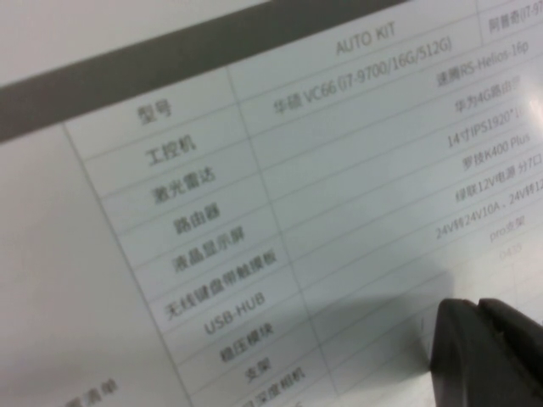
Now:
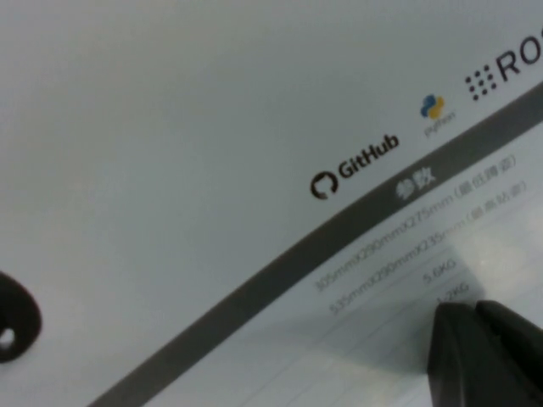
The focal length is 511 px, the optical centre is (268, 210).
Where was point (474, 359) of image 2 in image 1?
on the gripper
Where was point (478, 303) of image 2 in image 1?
on the gripper
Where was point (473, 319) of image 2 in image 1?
on the gripper
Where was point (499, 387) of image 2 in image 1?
on the gripper
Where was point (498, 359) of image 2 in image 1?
on the gripper
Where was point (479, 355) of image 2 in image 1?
on the gripper
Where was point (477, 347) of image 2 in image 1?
on the gripper
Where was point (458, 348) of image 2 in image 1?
on the gripper
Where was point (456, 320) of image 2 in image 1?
on the gripper
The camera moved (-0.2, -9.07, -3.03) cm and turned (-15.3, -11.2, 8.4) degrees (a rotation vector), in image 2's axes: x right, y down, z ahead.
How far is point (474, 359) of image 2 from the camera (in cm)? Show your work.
In image 1: it moves with the camera, so can't triangulate
Depth ~ 8.5 cm
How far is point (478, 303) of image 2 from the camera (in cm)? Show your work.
In image 1: it moves with the camera, so can't triangulate
Depth ~ 10.9 cm
